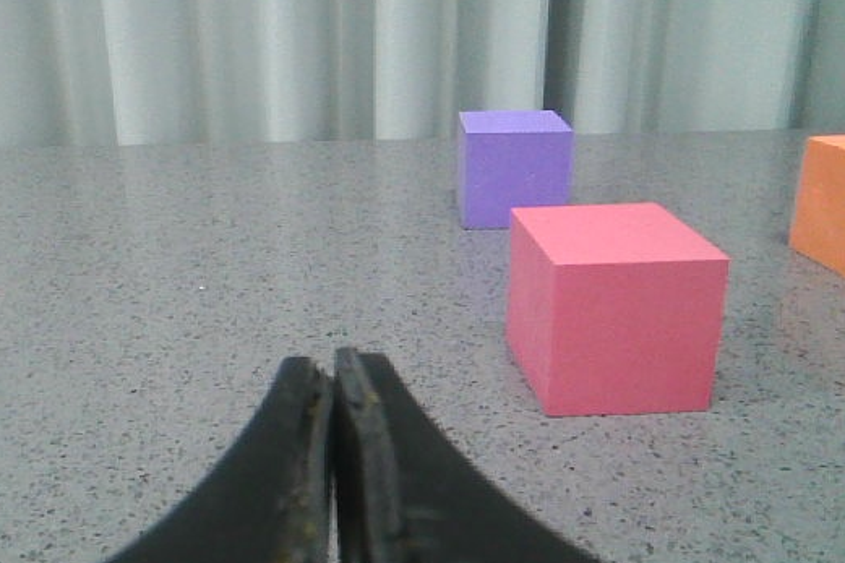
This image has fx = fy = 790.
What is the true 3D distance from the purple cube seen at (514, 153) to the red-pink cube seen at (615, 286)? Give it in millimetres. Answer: 199 millimetres.
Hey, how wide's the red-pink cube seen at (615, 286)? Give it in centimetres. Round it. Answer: 8 centimetres.
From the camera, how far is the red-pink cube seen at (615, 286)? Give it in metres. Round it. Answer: 0.27 metres.
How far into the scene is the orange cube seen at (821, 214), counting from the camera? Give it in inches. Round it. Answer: 16 inches.
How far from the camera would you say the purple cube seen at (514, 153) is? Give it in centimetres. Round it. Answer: 46 centimetres.
